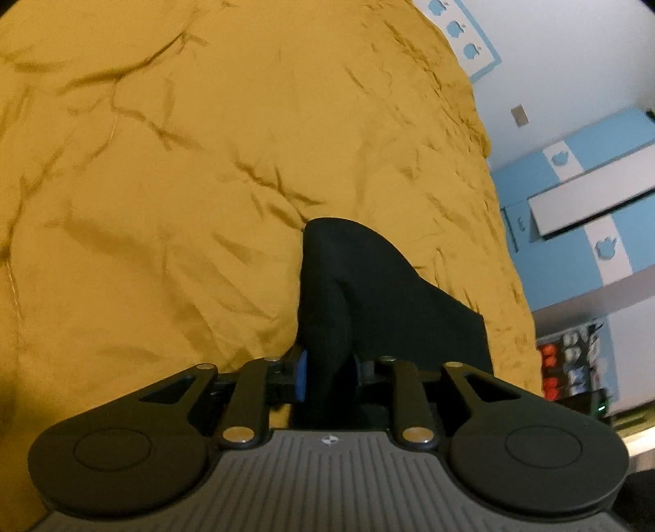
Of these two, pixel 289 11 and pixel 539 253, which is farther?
pixel 539 253

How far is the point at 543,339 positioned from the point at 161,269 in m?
2.04

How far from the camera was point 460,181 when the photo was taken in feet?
1.74

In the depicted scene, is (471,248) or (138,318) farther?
(471,248)

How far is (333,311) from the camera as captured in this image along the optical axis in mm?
147

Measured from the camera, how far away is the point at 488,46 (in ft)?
3.93

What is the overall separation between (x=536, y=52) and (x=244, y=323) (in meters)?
2.12

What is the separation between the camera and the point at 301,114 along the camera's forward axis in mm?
225

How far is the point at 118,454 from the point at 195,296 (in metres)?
0.07

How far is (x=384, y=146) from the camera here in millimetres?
323

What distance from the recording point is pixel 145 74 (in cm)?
12.7

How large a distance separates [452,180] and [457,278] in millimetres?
223

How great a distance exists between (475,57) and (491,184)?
0.97 metres

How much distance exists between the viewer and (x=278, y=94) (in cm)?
21.2

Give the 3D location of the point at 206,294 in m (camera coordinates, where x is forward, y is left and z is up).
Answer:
(0.112, 0.047, -0.008)

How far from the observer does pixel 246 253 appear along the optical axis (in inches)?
5.41

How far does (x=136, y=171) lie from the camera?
107 mm

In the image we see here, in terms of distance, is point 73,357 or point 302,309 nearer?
point 73,357

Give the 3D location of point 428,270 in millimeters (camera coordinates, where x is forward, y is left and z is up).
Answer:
(295, -100, 3)

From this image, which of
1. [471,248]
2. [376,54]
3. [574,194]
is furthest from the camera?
[574,194]

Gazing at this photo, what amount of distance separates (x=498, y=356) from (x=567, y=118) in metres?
2.14

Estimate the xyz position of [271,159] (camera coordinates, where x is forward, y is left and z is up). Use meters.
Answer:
(0.181, 0.036, 0.071)

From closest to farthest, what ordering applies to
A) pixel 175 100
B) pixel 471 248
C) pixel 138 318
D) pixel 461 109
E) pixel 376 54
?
pixel 138 318 → pixel 175 100 → pixel 471 248 → pixel 376 54 → pixel 461 109
